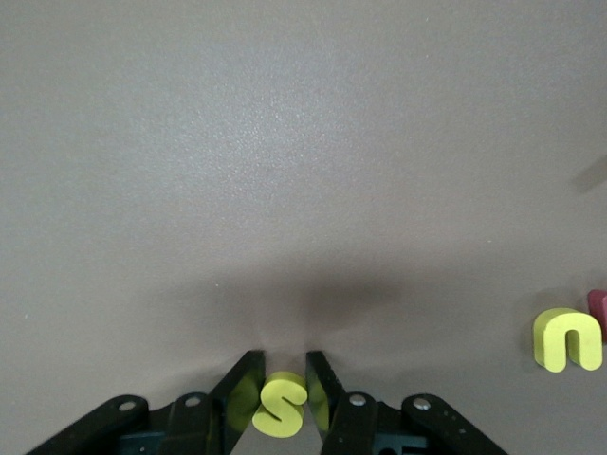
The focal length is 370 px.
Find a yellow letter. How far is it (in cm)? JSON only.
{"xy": [279, 416], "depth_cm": 14.6}
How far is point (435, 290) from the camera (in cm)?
15.2
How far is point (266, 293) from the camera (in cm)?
15.2
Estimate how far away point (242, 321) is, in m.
0.152
